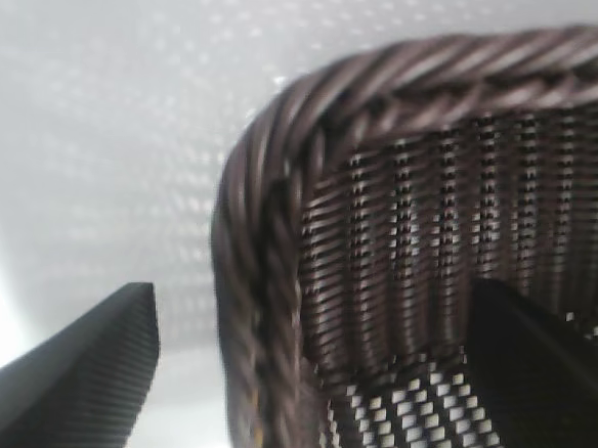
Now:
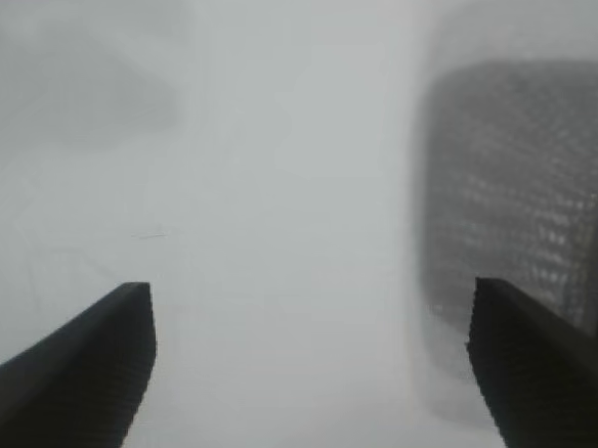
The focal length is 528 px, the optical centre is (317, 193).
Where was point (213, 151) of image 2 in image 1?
out of view
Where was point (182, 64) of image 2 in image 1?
out of view
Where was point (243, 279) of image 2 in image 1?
out of view
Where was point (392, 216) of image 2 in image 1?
out of view
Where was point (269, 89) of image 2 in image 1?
out of view
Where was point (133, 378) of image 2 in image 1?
on the gripper
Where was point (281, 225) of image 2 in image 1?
out of view
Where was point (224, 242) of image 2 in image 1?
out of view
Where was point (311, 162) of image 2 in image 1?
out of view
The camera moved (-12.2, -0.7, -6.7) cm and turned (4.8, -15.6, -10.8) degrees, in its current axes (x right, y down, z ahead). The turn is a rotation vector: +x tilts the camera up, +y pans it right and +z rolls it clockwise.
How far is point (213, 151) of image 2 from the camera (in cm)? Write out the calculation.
In image 1: out of view, so can't triangulate
Depth by eye: about 27.9 cm
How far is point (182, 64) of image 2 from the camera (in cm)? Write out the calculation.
In image 1: out of view, so can't triangulate
Depth by eye: about 26.8 cm
